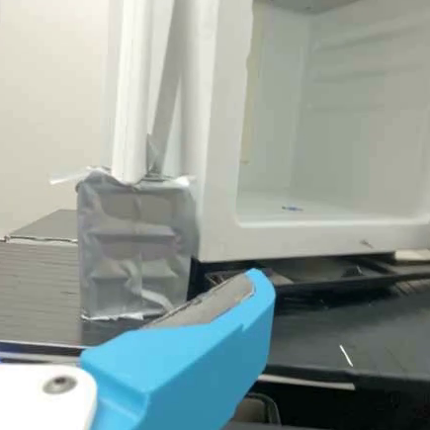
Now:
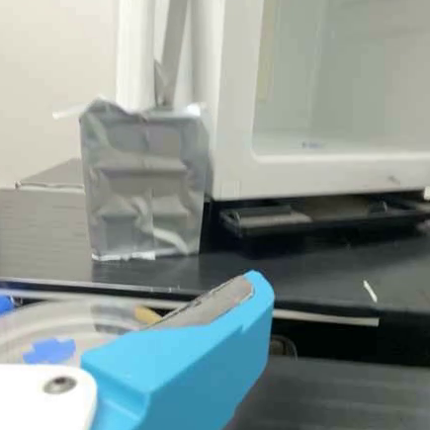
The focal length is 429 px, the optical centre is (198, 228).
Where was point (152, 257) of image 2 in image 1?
[140, 317]
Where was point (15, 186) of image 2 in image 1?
[4, 239]
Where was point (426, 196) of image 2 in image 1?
[397, 259]
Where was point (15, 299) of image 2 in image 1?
[6, 359]
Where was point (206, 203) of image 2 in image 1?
[192, 265]
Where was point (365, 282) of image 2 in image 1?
[340, 345]
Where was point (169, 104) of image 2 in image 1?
[159, 171]
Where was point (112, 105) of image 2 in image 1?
[108, 176]
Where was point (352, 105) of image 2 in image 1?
[328, 170]
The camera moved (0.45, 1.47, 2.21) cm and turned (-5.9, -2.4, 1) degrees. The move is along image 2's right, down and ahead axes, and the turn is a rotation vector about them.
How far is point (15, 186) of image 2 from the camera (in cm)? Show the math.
Match in image 1: (4, 239)
Lens distortion: small
With the camera's turn undone = (4, 239) rotated by (5.9, 2.4, -1) degrees = (25, 198)
Parallax in y = 198 - 186 = 12 px
Pixels from centre = 198 - 228 = -30 px
Depth = (focal length * move down - pixels from centre * move ahead) / parallax = (429 * 1.47 - (-30) * 2.21) / 12 = (630.63 - (-66.3)) / 12 = 696.93 / 12 = 58.1 cm
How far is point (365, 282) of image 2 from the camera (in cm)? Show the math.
Match in image 1: (340, 345)
Lens distortion: small
With the camera's turn undone = (340, 345) rotated by (5.9, 2.4, -1) degrees = (358, 297)
Parallax in y = 297 - 282 = 15 px
Pixels from centre = 297 - 228 = 69 px
Depth = (focal length * move down - pixels from centre * move ahead) / parallax = (429 * 1.47 - 69 * 2.21) / 15 = (630.63 - 152.49) / 15 = 478.14 / 15 = 31.9 cm
